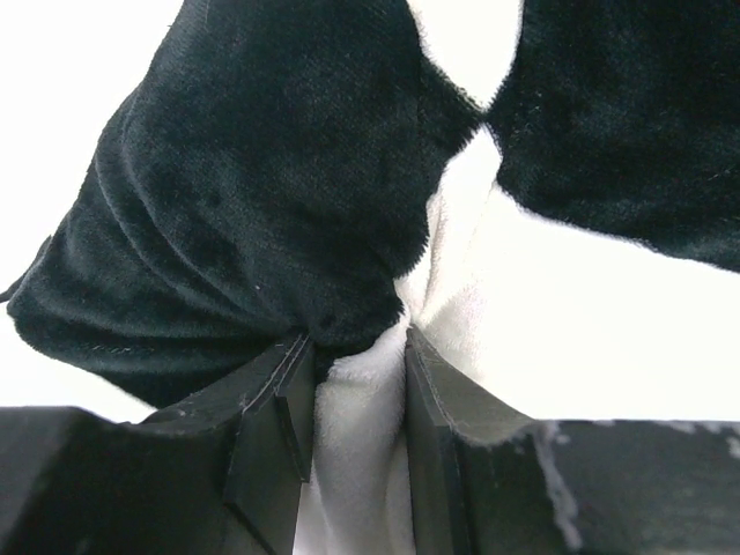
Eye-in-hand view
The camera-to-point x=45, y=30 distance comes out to 8 inches.
